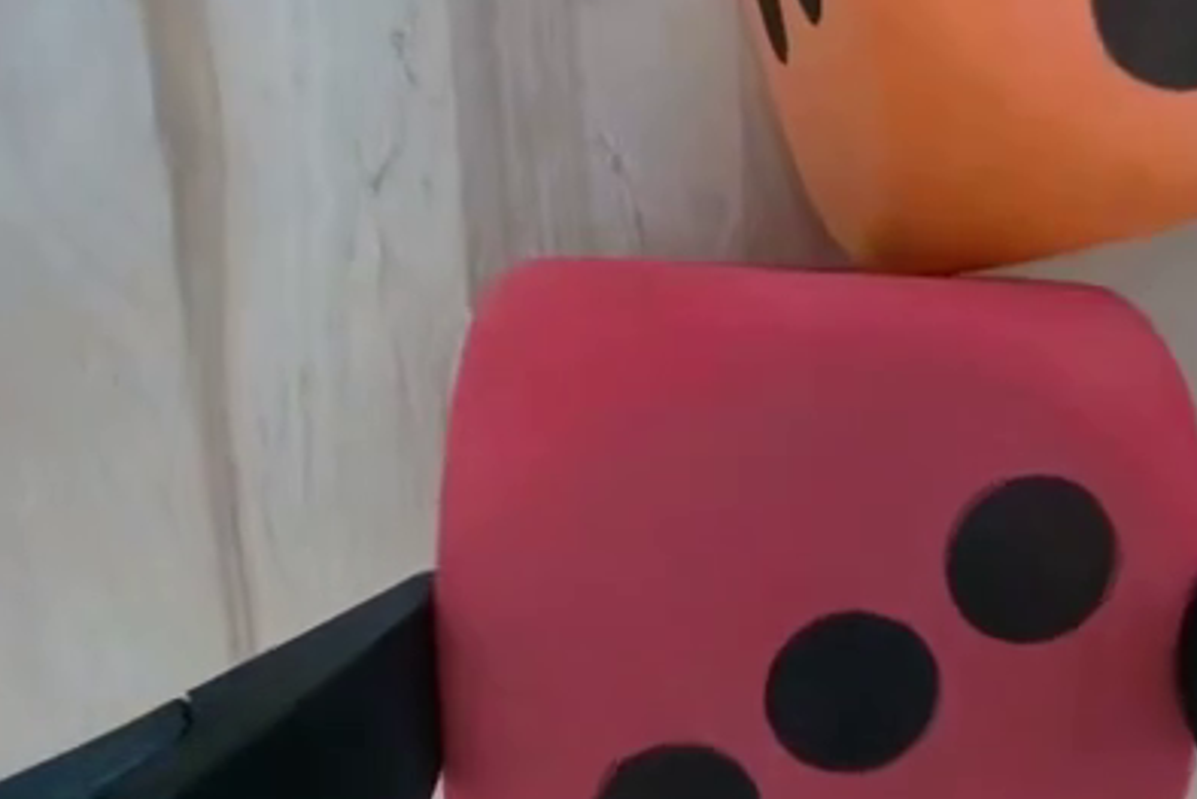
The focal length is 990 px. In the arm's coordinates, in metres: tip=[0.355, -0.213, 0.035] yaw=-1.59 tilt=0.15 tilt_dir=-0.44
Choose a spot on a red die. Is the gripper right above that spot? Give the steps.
Red die: pixel (803, 603)
Where the gripper would land: (812, 601)
Gap right in the image ≈ -0.003 m
Gap up in the image ≈ 0.006 m
Image right, in the arm's axes = (cos(yaw), sin(yaw)) = (cos(-1.59), sin(-1.59)) = (-0.019, -1.000)
Image up, in the arm's axes = (-sin(yaw), cos(yaw)) = (1.000, -0.019)
Move = gap right × image right + gap up × image up = -0.003 × (-0.019, -1.000) + 0.006 × (1.000, -0.019) = (0.006, 0.003) m
Target = tip + move = (0.355, -0.213) + (0.006, 0.003) = (0.361, -0.210) m
Distance to move = √(0.006² + 0.003²) = 0.007 m
Lined up (within 0.02 m)? 0.007 < 0.02, so yes
